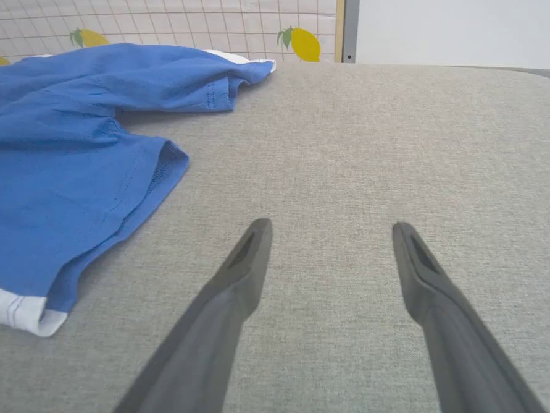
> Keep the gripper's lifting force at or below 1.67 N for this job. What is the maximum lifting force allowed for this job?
1.67 N
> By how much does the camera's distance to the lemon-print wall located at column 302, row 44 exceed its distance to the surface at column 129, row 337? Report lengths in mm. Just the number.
661
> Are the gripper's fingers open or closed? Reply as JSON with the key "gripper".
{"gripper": "open"}
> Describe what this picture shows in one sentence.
A blue piece of clothing with white trim lies on a grey fabric-like surface in front of two grey gripper fingers, with a lemon-patterned backdrop and a plain white panel behind.
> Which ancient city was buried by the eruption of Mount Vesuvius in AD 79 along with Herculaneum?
Pompeii
